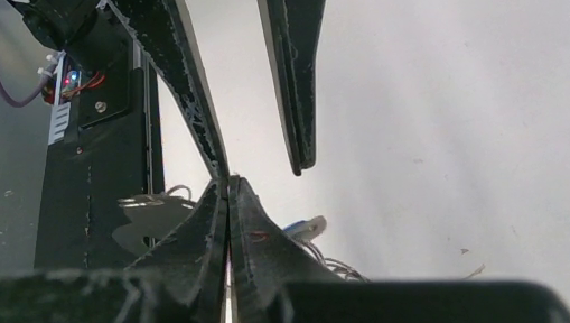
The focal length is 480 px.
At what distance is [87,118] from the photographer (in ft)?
1.76

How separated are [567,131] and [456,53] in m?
0.11

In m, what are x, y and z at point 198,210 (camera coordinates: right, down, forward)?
(-0.020, 0.011, 0.112)

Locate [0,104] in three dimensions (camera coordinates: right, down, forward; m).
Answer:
(-0.385, -0.076, 0.611)

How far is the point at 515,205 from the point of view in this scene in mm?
367

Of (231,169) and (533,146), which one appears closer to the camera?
(533,146)

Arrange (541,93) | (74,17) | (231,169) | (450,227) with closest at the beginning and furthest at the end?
(450,227), (541,93), (231,169), (74,17)

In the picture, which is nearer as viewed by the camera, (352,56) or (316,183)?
(316,183)

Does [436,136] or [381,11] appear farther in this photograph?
[381,11]

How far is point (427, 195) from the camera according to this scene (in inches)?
15.30

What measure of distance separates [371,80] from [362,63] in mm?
22

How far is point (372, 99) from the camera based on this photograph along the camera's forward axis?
17.37 inches

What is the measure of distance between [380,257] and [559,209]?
0.13 meters

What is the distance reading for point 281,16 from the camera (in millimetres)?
131

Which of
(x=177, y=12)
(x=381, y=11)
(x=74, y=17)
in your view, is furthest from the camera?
(x=74, y=17)

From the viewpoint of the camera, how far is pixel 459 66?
0.43 m

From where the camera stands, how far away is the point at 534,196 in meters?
0.37

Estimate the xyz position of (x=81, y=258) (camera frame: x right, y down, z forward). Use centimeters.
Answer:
(-19.9, 9.5, 45.9)

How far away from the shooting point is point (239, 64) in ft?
1.67

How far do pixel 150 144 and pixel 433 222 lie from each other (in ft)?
0.95

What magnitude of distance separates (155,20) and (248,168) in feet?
1.07

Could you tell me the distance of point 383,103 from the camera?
1.433 feet

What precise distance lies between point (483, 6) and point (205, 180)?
0.30 meters
